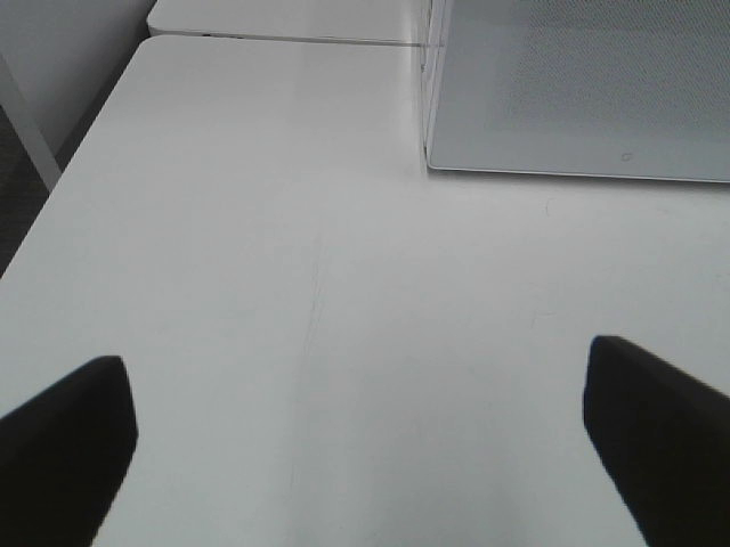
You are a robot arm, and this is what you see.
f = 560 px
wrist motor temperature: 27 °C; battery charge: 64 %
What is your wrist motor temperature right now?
My wrist motor temperature is 27 °C.
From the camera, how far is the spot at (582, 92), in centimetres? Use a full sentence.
The camera is separated from the spot at (582, 92) by 45.8 cm.
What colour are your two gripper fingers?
My gripper fingers are black.
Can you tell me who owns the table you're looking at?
I can't tell who owns the table from what I see.
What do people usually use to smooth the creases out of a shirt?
A clothes iron.
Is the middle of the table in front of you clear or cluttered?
It's clear, with nothing lying on it.
